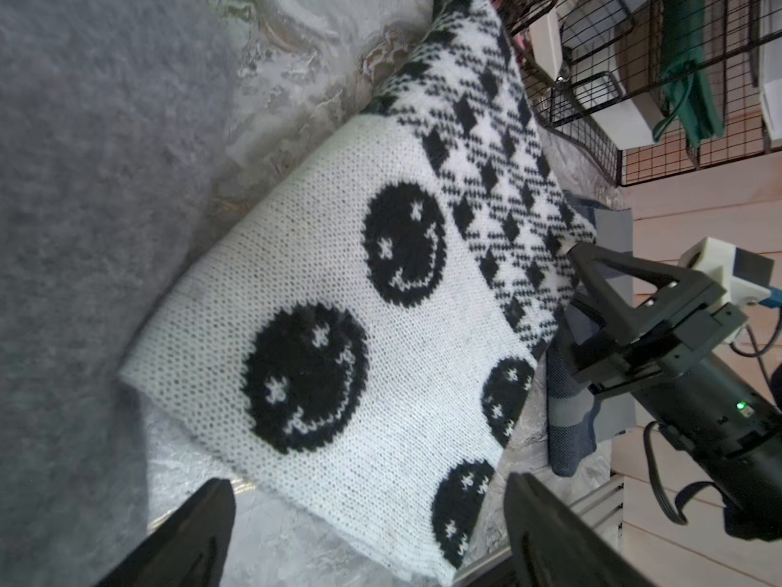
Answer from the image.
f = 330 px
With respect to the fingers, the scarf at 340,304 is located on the left.
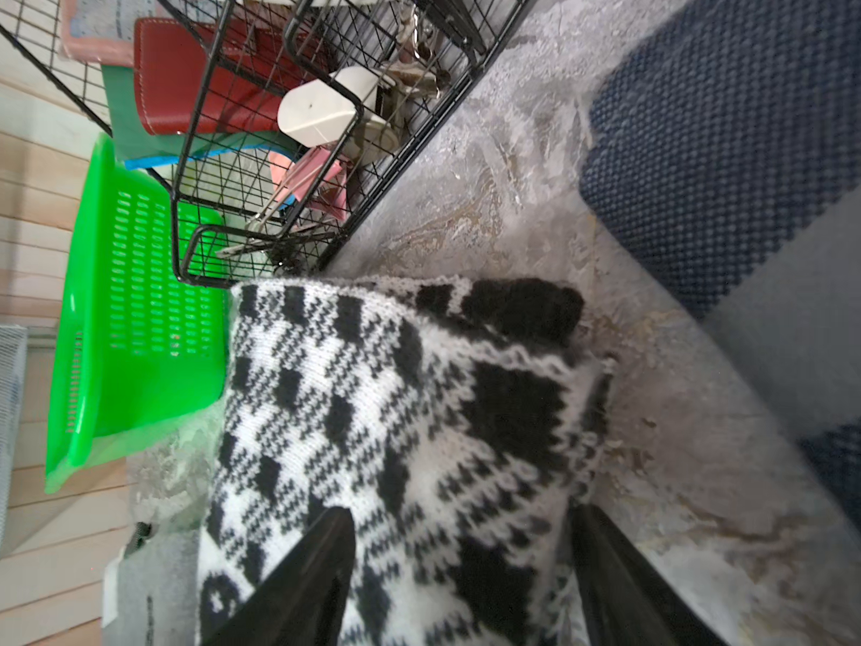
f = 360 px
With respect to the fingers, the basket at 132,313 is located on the left.
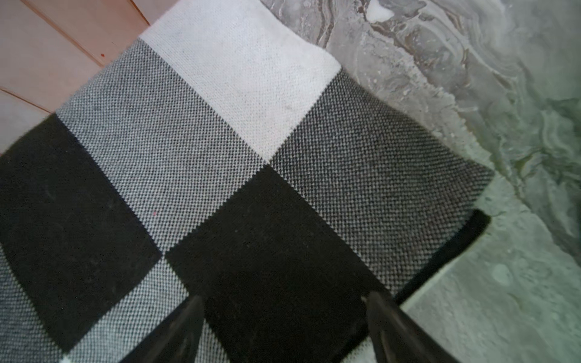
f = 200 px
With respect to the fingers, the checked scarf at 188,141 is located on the left.
